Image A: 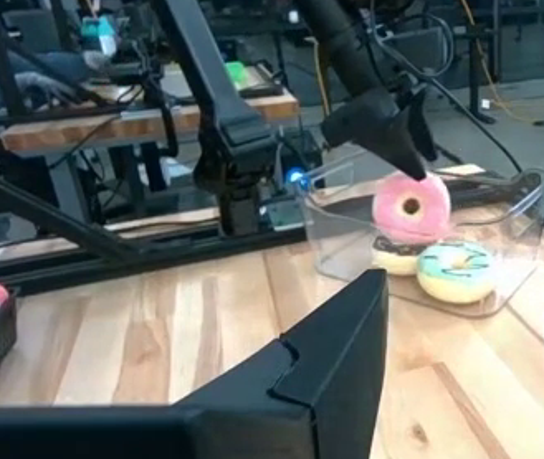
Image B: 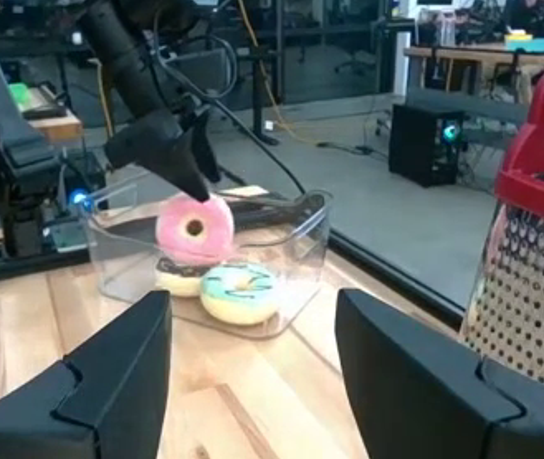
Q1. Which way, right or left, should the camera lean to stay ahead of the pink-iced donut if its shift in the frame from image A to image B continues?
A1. left

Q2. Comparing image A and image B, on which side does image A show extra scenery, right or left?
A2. left

